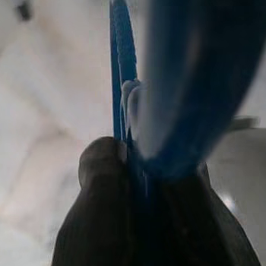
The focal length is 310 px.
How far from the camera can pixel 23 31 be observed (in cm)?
59.8

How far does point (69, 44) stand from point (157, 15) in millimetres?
547

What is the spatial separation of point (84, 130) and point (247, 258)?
0.581 metres

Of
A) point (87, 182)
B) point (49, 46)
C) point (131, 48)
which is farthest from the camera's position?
point (49, 46)

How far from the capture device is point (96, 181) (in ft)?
0.237

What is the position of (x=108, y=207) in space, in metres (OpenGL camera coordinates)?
(-0.005, -0.015, -0.063)

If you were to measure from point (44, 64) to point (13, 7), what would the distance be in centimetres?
12.1

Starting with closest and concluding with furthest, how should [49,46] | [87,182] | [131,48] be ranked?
1. [87,182]
2. [131,48]
3. [49,46]

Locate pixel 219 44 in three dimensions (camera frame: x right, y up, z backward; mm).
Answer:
(22, 23, -82)

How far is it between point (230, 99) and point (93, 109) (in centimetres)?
54.3

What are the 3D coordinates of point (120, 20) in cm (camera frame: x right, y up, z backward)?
(-0.6, 5.4, -14.9)

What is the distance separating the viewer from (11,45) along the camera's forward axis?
60.5cm

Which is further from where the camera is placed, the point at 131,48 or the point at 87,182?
the point at 131,48

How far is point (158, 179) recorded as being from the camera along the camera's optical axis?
82 millimetres

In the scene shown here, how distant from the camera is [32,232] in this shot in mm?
679

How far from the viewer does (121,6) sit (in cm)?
15.7

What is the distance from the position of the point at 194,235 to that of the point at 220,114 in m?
0.037

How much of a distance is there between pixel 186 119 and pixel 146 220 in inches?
1.14

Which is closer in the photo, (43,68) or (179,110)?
(179,110)

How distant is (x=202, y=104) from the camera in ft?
0.276

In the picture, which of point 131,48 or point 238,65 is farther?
point 131,48

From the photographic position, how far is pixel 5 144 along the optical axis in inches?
25.54

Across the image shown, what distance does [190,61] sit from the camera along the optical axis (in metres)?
0.083
